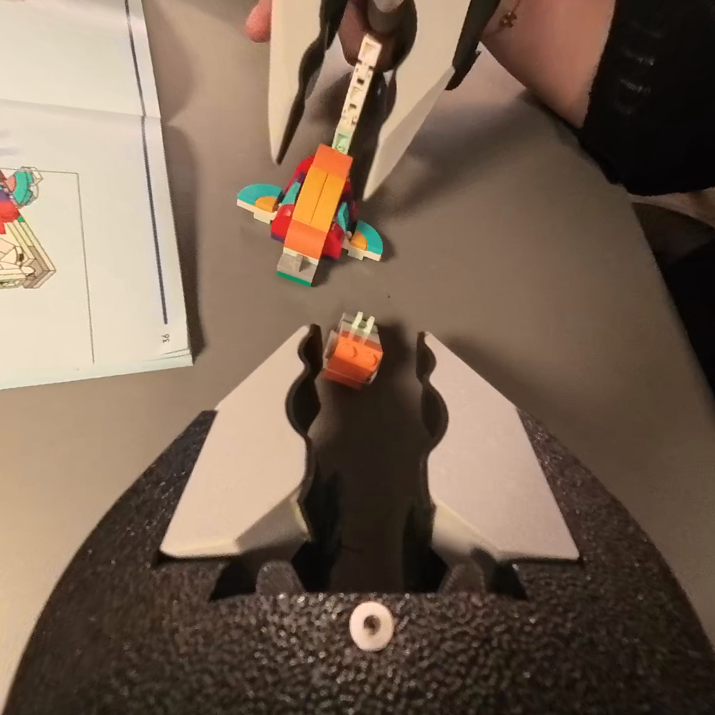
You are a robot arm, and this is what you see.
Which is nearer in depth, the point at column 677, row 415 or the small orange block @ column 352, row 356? the small orange block @ column 352, row 356
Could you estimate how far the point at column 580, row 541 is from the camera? 6.2 centimeters
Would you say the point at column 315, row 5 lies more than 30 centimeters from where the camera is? no
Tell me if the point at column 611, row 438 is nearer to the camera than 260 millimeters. yes
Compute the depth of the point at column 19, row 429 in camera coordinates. 11.9 centimeters
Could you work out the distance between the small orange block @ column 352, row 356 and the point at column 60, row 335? 10.2 centimeters
